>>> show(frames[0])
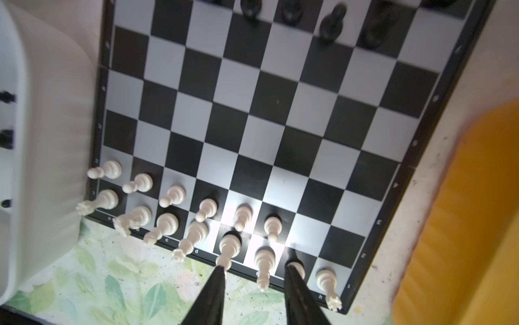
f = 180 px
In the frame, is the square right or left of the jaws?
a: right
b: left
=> a
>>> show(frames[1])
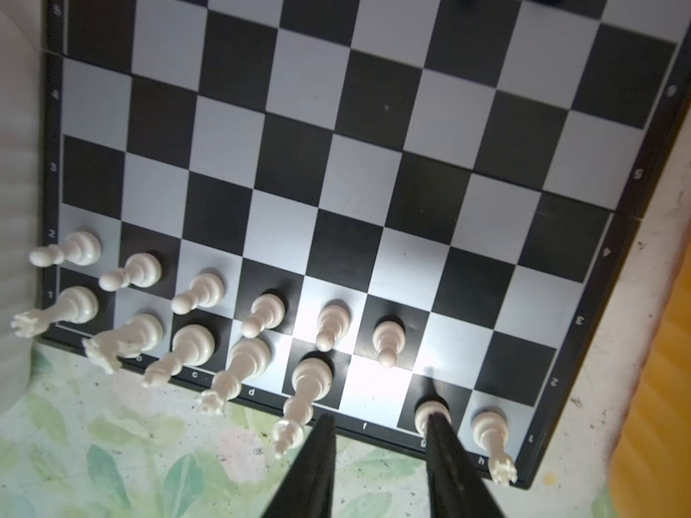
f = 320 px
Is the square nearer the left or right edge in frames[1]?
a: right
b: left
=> a
